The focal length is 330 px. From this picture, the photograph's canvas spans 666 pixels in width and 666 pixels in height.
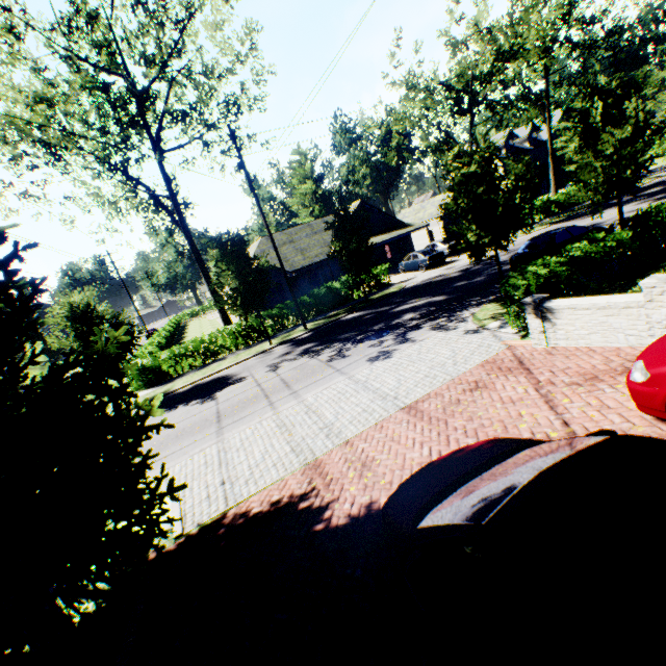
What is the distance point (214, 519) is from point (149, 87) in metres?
21.7

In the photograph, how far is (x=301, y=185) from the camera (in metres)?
69.2

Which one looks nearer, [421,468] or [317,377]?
[421,468]

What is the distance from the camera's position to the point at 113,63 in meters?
16.5

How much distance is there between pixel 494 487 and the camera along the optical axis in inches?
100

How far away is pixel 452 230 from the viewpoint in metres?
12.7

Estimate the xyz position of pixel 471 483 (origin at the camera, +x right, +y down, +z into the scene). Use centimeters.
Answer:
(129, 139, 308)

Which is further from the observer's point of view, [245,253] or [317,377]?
[245,253]

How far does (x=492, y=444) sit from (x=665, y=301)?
197 inches

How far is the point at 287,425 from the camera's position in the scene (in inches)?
375

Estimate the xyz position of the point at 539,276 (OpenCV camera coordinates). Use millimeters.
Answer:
(5762, -1582, 9289)

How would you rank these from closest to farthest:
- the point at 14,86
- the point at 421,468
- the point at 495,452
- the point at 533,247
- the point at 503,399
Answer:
the point at 495,452 < the point at 421,468 < the point at 503,399 < the point at 533,247 < the point at 14,86

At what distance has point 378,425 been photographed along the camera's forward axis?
802 cm

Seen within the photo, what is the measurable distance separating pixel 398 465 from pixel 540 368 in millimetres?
4064

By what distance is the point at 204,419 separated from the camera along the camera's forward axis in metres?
12.3

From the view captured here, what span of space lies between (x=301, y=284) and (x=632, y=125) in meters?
25.6

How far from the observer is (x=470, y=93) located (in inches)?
998

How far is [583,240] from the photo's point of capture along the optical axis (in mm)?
11000

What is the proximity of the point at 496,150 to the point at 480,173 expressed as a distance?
0.83 metres

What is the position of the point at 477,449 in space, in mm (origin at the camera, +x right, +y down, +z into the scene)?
(1659, 1335, 3832)

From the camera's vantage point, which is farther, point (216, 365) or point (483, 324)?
point (216, 365)

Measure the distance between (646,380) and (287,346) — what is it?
1614cm

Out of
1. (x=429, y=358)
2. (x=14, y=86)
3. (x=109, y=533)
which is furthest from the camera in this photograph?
(x=14, y=86)
